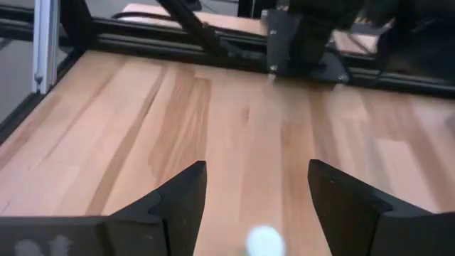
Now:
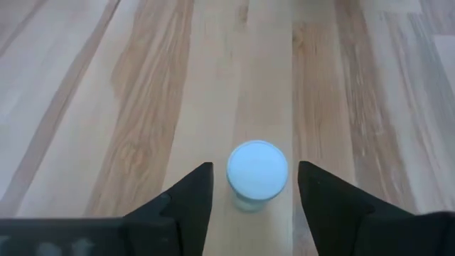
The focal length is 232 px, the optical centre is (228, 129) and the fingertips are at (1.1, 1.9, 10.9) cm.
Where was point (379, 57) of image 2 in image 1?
[341, 153]
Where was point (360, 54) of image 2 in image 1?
[327, 148]
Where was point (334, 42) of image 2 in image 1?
[309, 139]
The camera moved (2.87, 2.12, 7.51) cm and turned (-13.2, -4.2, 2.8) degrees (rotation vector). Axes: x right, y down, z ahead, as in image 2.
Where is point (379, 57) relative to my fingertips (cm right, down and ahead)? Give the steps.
Match in image 1: (341, 153)
Lens distortion: small
Without the rotation = (341, 153) rotated by (13.2, 4.2, -2.8) degrees = (363, 93)
Shift in y = 93 - 57 = 36 px
Pixels from centre = 93 - 129 = -36 px
Depth = (focal length * move down - pixels from centre * move ahead) / shift = (232 * 2.12 - (-36) * 7.51) / 36 = (491.84 - (-270.36)) / 36 = 762.2 / 36 = 21.2 cm
Right of the camera: about 14.1 cm
Down from the camera: about -6.6 cm
Offset = (right, down, depth) - fingertips = (14.1, -6.6, 21.2) - (1.1, 1.9, 10.9) = (13.0, -8.5, 10.3) cm
Between the fingers? no
